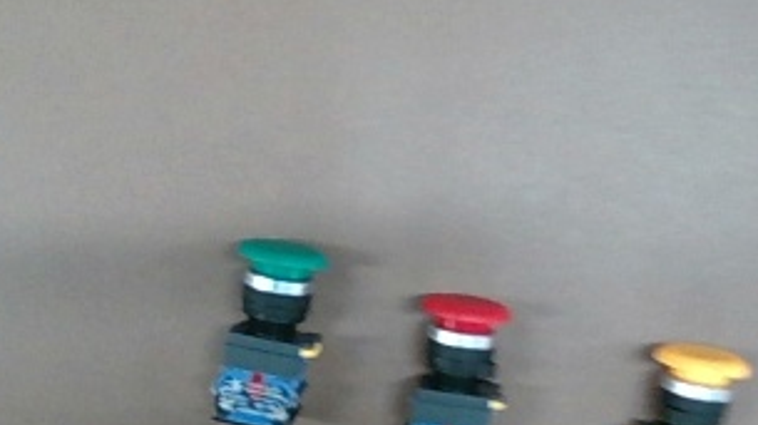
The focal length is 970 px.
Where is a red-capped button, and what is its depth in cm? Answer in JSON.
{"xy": [456, 311], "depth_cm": 39.7}
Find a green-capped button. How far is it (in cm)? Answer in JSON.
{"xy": [274, 257], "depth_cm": 39.5}
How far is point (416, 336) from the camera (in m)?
0.43
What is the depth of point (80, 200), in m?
0.42
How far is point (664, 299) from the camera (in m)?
0.42
